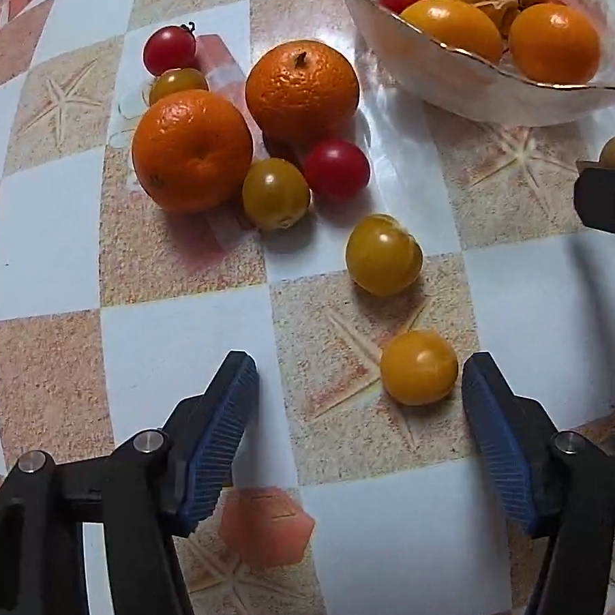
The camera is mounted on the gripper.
The span of the red cherry tomato seen at (336, 167) from edge to edge is 0.019m.
Edge to edge, the yellow cherry tomato seen at (419, 364) spans 0.021m.
From the viewpoint of this photo, the red cherry tomato seen at (336, 167) is 0.122m away.
The distance between the lens and the yellow cherry tomato seen at (419, 364) is 0.106m.
